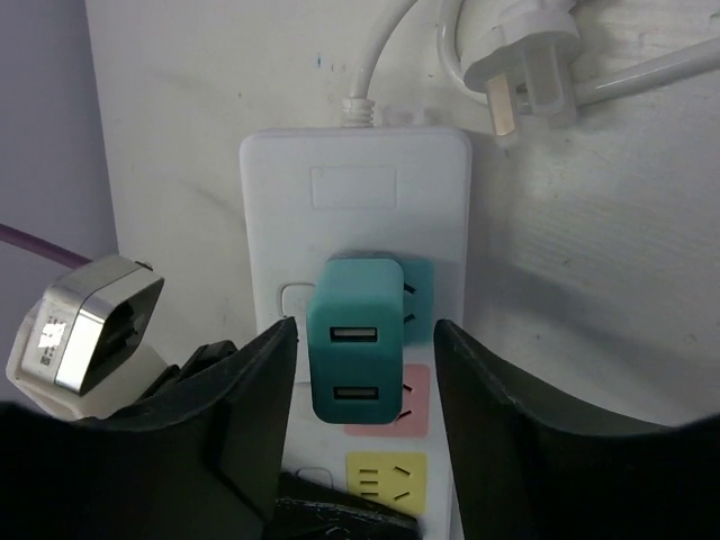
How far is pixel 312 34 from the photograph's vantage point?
0.211 metres

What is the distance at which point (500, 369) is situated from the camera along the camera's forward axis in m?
0.098

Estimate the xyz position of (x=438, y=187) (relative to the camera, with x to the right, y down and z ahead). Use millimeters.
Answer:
(22, -28, 139)

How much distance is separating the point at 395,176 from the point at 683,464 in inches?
4.57

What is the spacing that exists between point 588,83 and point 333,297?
10.1 centimetres

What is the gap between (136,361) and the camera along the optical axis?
0.190m

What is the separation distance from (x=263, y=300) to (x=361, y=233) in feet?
0.144

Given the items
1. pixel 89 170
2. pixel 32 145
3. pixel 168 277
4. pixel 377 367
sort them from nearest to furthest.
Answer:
pixel 377 367 → pixel 168 277 → pixel 32 145 → pixel 89 170

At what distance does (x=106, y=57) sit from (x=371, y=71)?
353mm

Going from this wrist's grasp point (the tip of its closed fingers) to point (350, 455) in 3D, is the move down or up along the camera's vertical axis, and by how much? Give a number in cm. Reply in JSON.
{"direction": "down", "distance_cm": 5.5}

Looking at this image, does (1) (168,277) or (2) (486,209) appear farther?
(1) (168,277)

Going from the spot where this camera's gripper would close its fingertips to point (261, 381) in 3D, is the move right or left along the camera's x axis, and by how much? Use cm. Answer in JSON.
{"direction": "left", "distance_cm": 2.3}

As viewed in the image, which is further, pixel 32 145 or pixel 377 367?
pixel 32 145

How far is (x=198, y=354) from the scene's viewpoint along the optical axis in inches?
8.45

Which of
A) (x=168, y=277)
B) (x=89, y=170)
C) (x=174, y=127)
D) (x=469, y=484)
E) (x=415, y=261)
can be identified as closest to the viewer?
(x=469, y=484)

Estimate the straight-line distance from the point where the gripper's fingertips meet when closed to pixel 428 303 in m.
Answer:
0.023

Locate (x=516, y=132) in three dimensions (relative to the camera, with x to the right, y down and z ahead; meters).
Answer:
(0.050, -0.049, 0.150)

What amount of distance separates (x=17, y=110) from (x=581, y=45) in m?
0.533

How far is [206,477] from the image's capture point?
0.219 ft

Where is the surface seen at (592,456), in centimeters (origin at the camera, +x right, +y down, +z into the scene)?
(2.4, 1.9, 4.7)

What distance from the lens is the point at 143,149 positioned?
1.295 feet

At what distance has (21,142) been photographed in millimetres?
456

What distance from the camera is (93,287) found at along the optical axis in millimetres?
156

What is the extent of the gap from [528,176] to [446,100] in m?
0.044

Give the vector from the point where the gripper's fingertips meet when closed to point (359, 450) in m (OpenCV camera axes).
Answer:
(-0.003, 0.053, 0.031)

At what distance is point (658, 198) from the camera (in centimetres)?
12.7

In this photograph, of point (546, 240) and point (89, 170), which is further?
point (89, 170)
